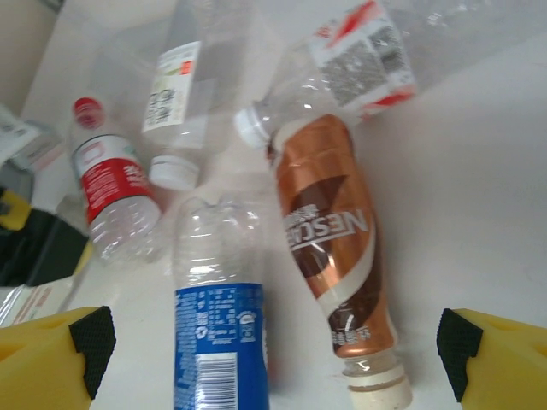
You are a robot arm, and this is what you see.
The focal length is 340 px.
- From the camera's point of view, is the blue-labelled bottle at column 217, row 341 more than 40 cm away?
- no
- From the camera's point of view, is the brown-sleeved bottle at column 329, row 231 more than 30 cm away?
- no
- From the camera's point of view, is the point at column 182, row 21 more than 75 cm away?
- no
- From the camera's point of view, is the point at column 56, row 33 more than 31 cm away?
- yes
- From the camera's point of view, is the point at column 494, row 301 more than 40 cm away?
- no
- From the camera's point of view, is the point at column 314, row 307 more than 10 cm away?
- yes
